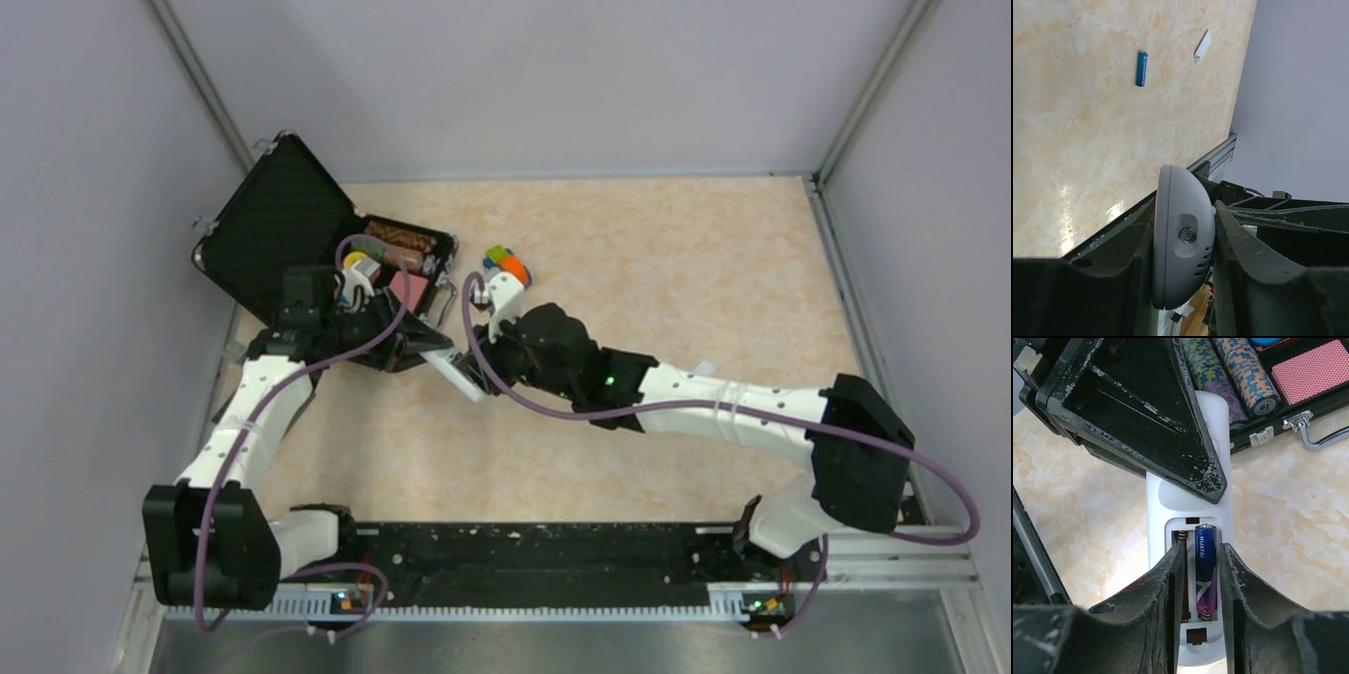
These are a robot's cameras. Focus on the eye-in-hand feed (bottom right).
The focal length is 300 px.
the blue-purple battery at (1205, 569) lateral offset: 0.002 m to the right
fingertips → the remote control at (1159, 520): 0.025 m
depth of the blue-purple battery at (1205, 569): 0.145 m
